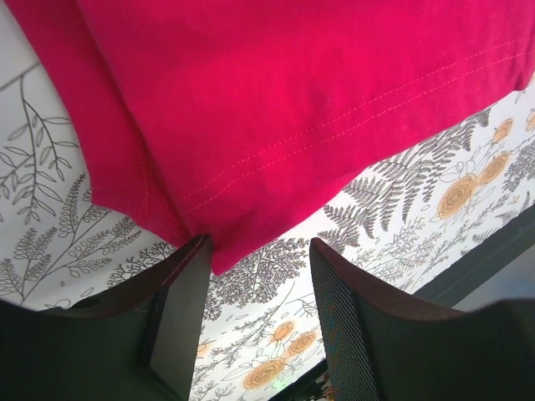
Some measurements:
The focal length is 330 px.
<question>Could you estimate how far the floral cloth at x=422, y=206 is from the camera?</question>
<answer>24.4cm.</answer>
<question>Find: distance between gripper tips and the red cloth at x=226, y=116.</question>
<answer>5.9cm.</answer>
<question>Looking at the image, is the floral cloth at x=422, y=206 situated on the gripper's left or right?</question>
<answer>Right.</answer>
